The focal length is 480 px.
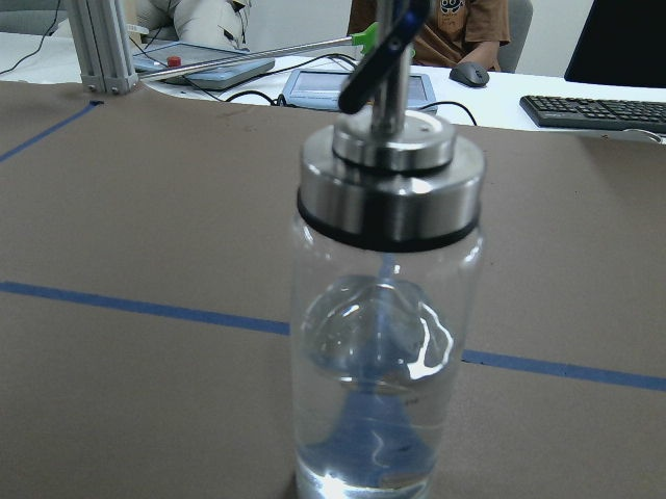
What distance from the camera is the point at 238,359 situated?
11.17 inches

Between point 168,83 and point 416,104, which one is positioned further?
point 168,83

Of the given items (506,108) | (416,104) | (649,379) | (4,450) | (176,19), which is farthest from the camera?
(176,19)

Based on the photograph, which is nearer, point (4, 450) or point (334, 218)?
point (334, 218)

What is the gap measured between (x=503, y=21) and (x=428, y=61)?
0.807 ft

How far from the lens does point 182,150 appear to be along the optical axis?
52.1 centimetres

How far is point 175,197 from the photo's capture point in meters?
0.438

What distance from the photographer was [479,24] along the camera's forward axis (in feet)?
4.795

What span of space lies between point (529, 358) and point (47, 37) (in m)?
1.559

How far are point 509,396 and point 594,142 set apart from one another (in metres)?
0.439

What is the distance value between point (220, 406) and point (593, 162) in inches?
19.07

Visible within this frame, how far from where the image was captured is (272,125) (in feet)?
1.940

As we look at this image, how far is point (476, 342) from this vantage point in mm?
303

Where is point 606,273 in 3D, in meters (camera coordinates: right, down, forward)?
(0.208, 0.020, 0.368)

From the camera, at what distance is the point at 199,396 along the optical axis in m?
0.261

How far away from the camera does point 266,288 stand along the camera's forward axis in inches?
13.33

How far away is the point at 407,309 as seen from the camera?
0.135 m

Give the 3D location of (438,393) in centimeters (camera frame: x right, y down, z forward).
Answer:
(3.5, 4.9, 16.3)

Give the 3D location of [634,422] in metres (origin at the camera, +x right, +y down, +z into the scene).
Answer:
(0.162, 0.095, 0.259)

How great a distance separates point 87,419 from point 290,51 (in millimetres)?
941

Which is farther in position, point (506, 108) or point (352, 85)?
point (506, 108)

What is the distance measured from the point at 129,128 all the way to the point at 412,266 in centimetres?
53.0

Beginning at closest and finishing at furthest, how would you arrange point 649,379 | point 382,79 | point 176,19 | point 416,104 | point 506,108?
point 382,79 → point 649,379 → point 416,104 → point 506,108 → point 176,19
